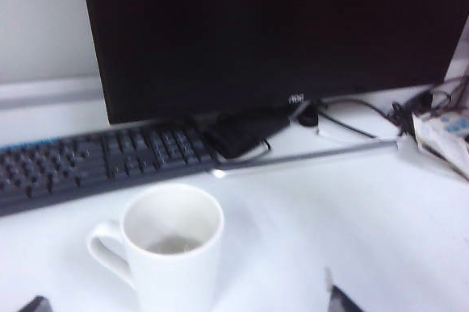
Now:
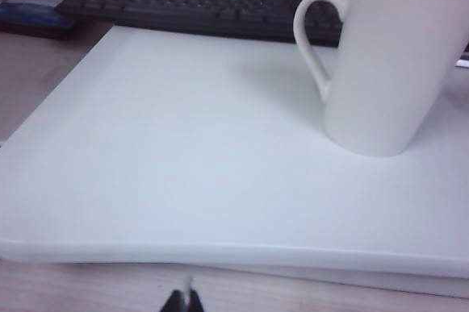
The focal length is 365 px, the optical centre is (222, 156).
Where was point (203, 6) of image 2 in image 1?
[12, 181]
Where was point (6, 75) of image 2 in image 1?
out of view
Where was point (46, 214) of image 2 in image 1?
out of view
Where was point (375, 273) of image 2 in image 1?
out of view
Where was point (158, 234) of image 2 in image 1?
out of view
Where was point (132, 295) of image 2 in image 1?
out of view
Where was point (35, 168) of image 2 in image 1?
out of view
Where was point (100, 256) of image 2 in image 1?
out of view
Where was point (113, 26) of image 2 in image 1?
out of view
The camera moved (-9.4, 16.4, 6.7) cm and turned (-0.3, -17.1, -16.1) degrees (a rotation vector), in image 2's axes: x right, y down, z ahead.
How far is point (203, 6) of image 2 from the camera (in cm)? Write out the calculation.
Match in image 1: (12, 181)
Lens distortion: small
With the camera's turn undone = (12, 181) rotated by (0.3, 17.1, 16.1) degrees = (139, 138)
Parallax in y = 138 - 6 = 132 px
Pixels from centre = 138 - 156 = -18 px
Depth = (focal length × move down - pixels from centre × move ahead) / parallax = (365 × 16.4 - (-18) × 6.7) / 132 = (5986 - (-120.6)) / 132 = 6106.6 / 132 = 46.3 cm
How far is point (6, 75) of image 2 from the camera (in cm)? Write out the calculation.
Match in image 1: out of view, so can't triangulate
Estimated depth ≈ 43.7 cm
